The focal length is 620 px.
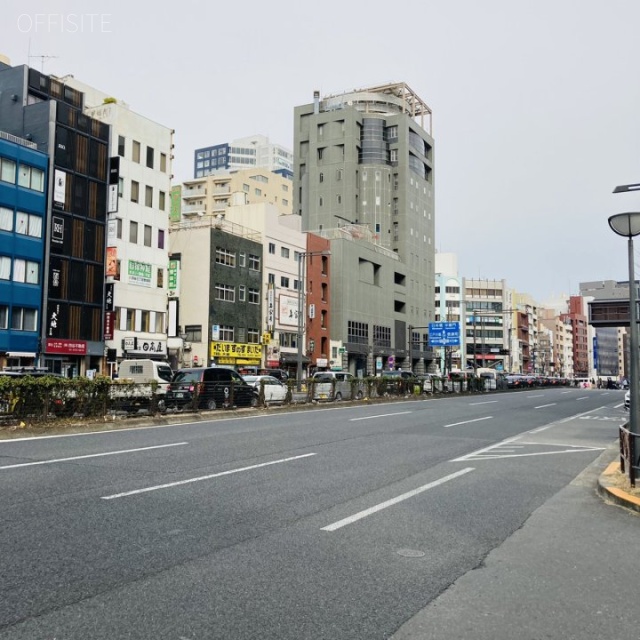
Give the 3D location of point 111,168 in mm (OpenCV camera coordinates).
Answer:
(-15437, -11217, 46219)

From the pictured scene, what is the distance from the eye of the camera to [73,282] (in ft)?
142

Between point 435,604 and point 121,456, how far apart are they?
8087mm

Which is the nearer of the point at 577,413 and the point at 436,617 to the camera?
the point at 436,617

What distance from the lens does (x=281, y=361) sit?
65000 millimetres

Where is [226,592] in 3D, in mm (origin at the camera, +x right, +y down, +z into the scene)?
(-669, 1951, 4469)

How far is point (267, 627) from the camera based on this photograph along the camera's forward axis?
154 inches

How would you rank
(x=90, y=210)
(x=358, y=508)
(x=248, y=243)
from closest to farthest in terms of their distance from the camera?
1. (x=358, y=508)
2. (x=90, y=210)
3. (x=248, y=243)

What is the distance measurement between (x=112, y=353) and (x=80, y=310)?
407cm

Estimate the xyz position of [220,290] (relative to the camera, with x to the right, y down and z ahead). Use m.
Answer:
(-9.24, -2.74, 58.00)

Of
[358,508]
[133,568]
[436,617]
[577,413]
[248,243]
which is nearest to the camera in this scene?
[436,617]

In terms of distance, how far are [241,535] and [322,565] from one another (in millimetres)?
1168

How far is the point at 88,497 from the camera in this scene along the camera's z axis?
7.53 metres

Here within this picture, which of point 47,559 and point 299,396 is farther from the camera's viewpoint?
point 299,396

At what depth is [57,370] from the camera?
42156mm

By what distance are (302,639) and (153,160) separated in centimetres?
5232

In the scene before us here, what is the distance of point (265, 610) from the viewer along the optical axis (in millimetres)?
4172

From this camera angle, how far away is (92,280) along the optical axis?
44.8 m

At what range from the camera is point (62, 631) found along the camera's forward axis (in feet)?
12.4

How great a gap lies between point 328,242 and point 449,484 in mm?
69476

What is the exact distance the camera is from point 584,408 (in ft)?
107

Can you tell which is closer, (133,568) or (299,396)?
(133,568)

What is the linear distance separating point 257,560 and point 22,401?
40.1 ft
